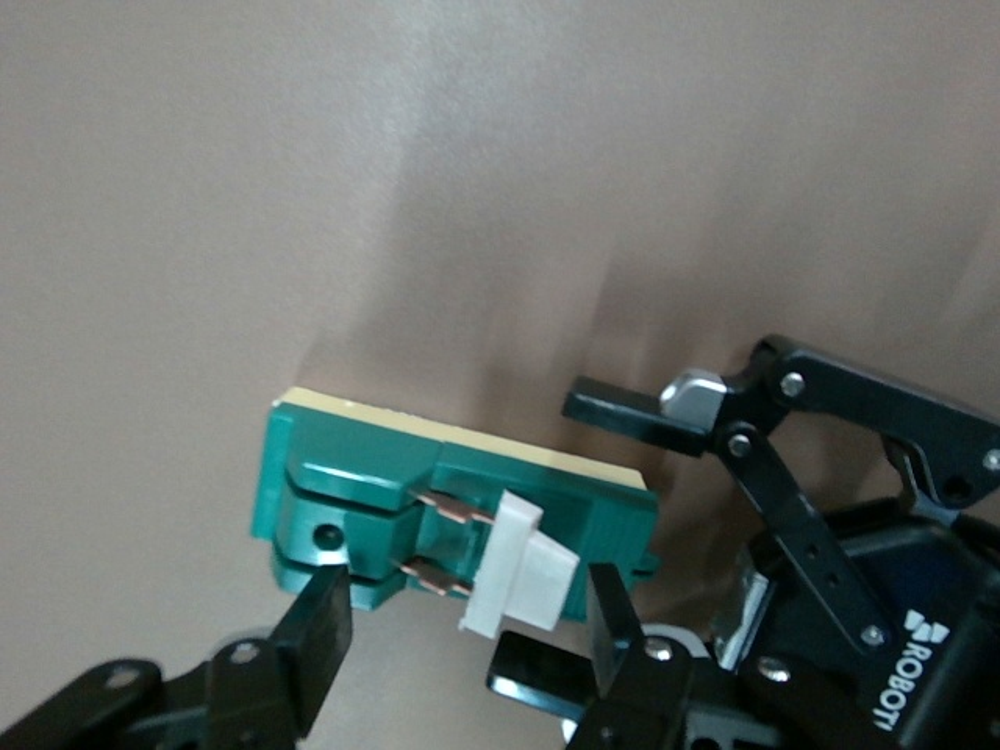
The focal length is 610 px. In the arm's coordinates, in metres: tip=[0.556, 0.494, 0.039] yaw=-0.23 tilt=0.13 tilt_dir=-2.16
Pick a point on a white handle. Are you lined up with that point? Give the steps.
White handle: at (522, 582)
Where the gripper would land: (464, 597)
Gap right in the picture ≈ 0.016 m
Gap up in the picture ≈ 0.006 m
Picture right, in the arm's axes = (cos(yaw), sin(yaw)) = (cos(-0.23), sin(-0.23)) = (0.974, -0.228)
Picture up, in the arm's axes = (-sin(yaw), cos(yaw)) = (0.228, 0.974)
Move = gap right · picture right + gap up · picture up = 0.016 · (0.974, -0.228) + 0.006 · (0.228, 0.974) = (0.017, 0.002) m
Target = tip + move = (0.556, 0.494) + (0.017, 0.002) = (0.573, 0.496) m
Length of the move = √(0.017² + 0.002²) = 0.017 m
Lined up (within 0.02 m)? 0.017 < 0.02, so yes
